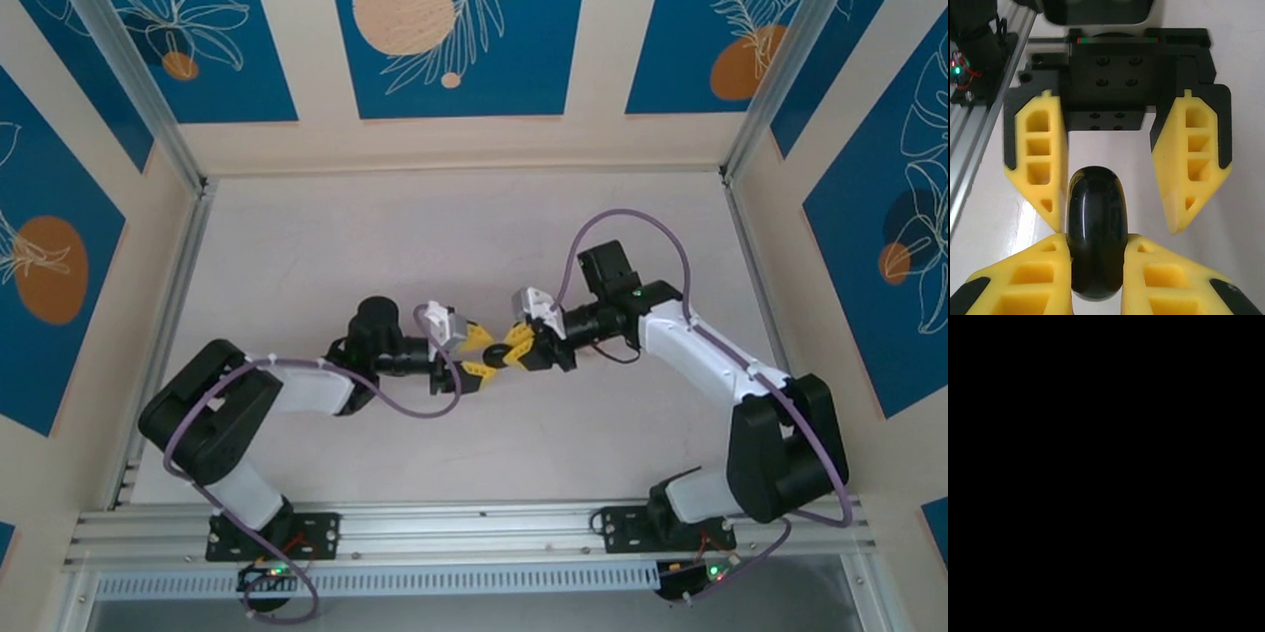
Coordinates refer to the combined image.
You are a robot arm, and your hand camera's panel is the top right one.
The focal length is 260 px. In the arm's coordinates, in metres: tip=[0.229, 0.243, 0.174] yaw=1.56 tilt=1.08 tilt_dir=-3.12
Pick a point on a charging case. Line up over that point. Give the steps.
Charging case: at (1096, 197)
Going straight down, the gripper lands at: (1098, 250)
Gap right in the image ≈ 0.001 m
Gap up in the image ≈ 0.011 m
Image right, in the arm's axes = (cos(yaw), sin(yaw)) = (cos(1.56), sin(1.56)) = (0.011, 1.000)
Image up, in the arm's axes = (-sin(yaw), cos(yaw)) = (-1.000, 0.011)
Move = gap right × image right + gap up × image up = 0.001 × (0.011, 1.000) + 0.011 × (-1.000, 0.011) = (-0.011, 0.001) m
New position = tip + move = (0.229, 0.243) + (-0.011, 0.001) = (0.218, 0.244) m
Distance to move = √((-0.011)² + 0.001²) = 0.011 m
Lined up before the move (within 0.02 m)? 0.011 < 0.02, so yes
